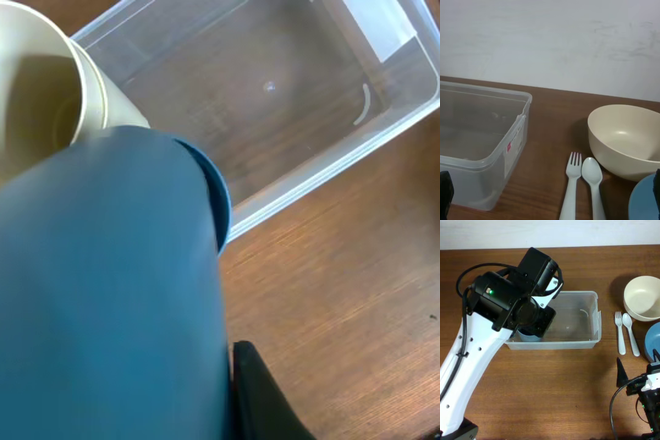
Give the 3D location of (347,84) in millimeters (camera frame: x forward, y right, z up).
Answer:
(371, 121, 127)

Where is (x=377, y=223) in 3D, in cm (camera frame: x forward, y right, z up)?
(38.0, 15.2, -0.3)

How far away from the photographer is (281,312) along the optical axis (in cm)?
39.3

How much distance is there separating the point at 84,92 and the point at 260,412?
0.547 feet

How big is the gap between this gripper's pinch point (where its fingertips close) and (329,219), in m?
0.31

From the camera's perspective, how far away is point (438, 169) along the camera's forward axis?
372 millimetres

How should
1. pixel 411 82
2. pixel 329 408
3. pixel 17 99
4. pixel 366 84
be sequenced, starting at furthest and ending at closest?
pixel 329 408
pixel 366 84
pixel 411 82
pixel 17 99

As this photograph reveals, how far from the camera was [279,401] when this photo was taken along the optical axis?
2.56 inches

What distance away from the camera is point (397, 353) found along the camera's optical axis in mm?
388

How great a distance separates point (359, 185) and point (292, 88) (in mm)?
112

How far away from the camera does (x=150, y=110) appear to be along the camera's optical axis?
387mm

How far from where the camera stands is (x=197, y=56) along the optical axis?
0.38 meters

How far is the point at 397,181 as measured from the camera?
0.38 m

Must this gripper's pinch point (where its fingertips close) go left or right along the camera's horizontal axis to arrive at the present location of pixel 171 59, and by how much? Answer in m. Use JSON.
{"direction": "left", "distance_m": 0.047}

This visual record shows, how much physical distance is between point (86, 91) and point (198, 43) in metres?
0.23

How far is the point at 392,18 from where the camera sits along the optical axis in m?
0.30

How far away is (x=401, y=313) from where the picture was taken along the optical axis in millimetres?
385

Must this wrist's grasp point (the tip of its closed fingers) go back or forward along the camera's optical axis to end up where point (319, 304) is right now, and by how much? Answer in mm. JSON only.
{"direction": "forward", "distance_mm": 295}

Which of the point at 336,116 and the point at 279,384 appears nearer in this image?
the point at 336,116

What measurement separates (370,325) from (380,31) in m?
0.27

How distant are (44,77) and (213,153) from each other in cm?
17.2

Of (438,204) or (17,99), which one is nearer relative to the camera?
(17,99)

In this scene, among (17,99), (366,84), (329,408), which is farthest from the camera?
(329,408)

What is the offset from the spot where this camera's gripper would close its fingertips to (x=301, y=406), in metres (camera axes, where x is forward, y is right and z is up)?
(0.304, 0.082, -0.155)

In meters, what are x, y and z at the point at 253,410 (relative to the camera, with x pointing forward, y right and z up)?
(0.062, 0.005, -0.030)

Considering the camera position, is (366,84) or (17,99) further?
(366,84)

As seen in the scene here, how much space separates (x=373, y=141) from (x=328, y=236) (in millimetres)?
124
